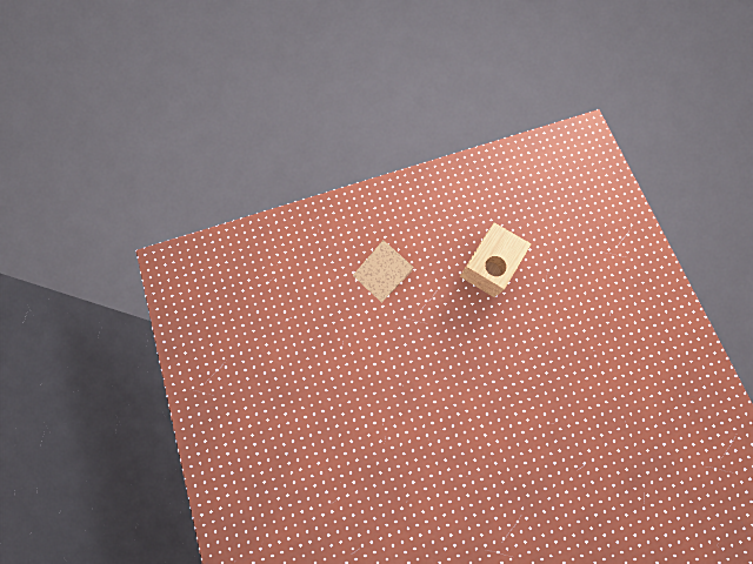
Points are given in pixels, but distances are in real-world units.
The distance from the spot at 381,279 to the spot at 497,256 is 0.16 m.
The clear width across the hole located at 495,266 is 0.03 m.
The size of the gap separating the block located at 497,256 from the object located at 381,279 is 0.07 m.
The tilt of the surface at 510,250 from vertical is 90 deg.
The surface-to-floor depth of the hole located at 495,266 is 0.03 m.
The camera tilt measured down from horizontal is 76 deg.
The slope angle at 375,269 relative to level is 18 deg.
